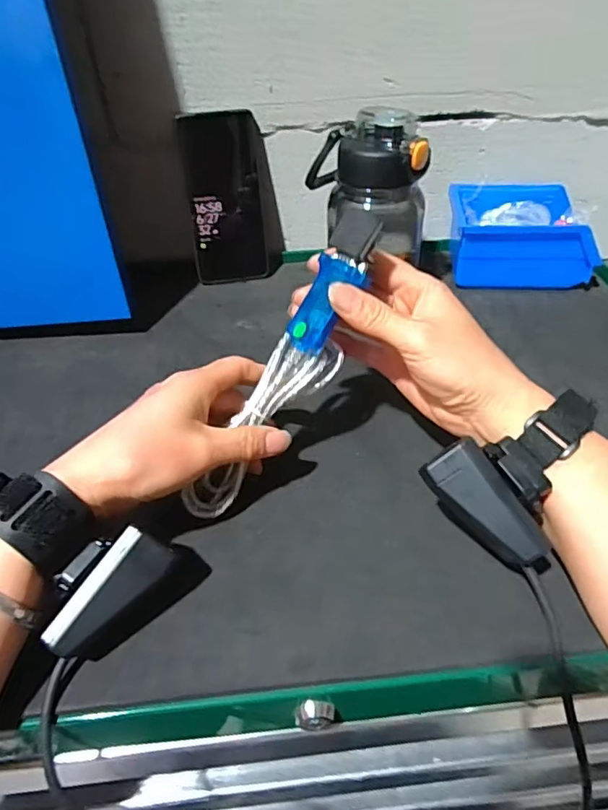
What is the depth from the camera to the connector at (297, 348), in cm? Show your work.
Edge pixels: (381, 221), (209, 519)
True size across the line of sight ≈ 21.6 cm
Apparent size = √((381 − 209)² + (519 − 221)²) = 344 px
Focal length ≈ 550 px
Depth = focal length × true size ÷ apparent size = 550 × 21.6 ÷ 344 = 34.5 cm
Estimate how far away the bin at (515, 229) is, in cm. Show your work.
Edge pixels: (449, 241), (596, 241)
True size across the line of sight ≈ 15.2 cm
Apparent size = 596 − 449 = 147 px
Depth = focal length × true size ÷ apparent size = 550 × 15.2 ÷ 147 = 56.9 cm
